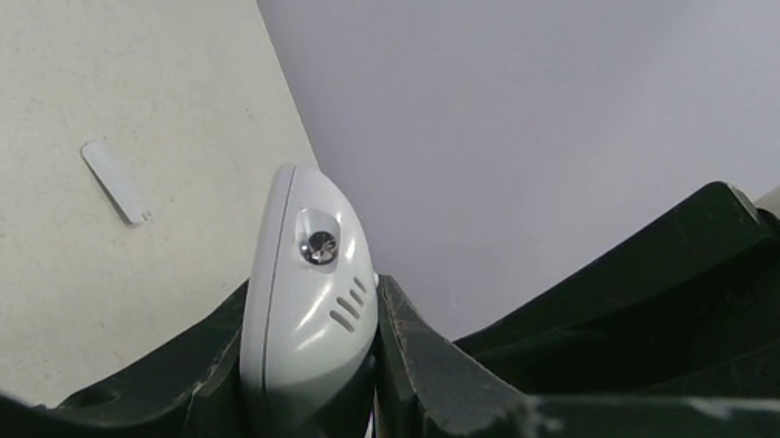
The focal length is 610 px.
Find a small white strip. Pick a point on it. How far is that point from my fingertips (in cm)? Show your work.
Where the fingertips would meet: pixel (326, 284), depth ≈ 14.9 cm
Small white strip: pixel (110, 172), depth ≈ 40.4 cm
Forward = object depth - fingertip depth = 40.4 - 14.9 = 25.5 cm
Right of the fingertips ≈ -15.2 cm
Down from the fingertips ≈ -4.5 cm
Total distance = sqrt(forward^2 + right^2 + down^2) = sqrt(25.5^2 + (-15.2)^2 + (-4.5)^2) = 30.0 cm
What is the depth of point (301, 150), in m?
0.807
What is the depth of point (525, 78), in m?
0.802
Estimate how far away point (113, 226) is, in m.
0.389
